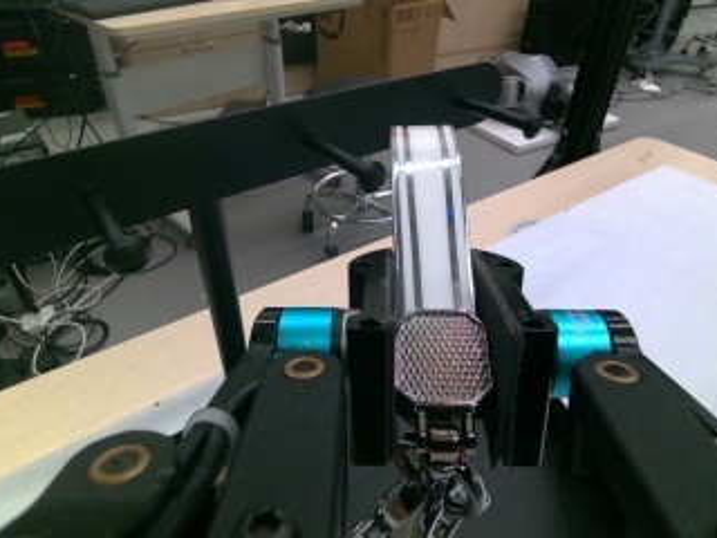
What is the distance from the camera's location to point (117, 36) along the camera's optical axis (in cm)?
106.1

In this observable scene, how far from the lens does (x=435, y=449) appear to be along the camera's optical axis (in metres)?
0.08

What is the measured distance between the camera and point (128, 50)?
159.0cm

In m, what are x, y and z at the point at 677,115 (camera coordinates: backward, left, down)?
(-2.543, -1.740, -0.837)

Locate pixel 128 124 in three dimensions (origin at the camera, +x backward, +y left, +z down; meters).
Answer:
(-1.561, 0.719, -0.455)

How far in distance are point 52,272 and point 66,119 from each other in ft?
3.73

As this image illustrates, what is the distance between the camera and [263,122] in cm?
15.2

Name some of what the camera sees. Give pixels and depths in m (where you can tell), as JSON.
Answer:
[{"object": "metal clasp", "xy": [442, 370]}, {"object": "black rack", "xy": [187, 169], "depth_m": 0.146}]

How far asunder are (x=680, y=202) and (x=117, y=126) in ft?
5.17

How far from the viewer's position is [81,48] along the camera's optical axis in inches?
86.62

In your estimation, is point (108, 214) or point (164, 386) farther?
point (164, 386)

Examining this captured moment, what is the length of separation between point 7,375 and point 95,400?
43.30 inches

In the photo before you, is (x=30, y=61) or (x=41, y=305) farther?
(x=30, y=61)

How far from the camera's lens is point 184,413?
0.30 m

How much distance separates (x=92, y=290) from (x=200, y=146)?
1455 millimetres

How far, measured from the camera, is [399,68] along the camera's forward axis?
2122 mm

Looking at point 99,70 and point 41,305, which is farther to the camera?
point 99,70

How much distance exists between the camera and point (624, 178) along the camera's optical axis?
1.904 feet
